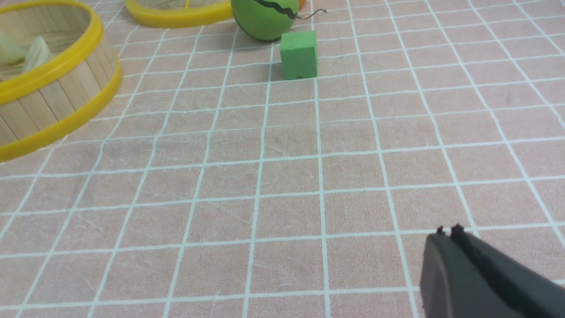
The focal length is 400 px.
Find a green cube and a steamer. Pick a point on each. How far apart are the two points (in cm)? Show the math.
Green cube: at (299, 54), depth ≈ 39.0 cm
Steamer: at (48, 88), depth ≈ 35.9 cm
Offset in the image plane ≈ 22.8 cm
Depth offset = 39.0 − 35.9 = 3.1 cm
Straight-line distance = √(offset in the image plane² + depth offset²) = √(22.8² + 3.1²) = 23.0 cm
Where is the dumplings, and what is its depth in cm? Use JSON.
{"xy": [39, 54], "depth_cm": 40.9}
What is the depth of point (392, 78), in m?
0.388
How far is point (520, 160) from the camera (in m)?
0.294
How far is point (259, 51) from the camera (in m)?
0.460
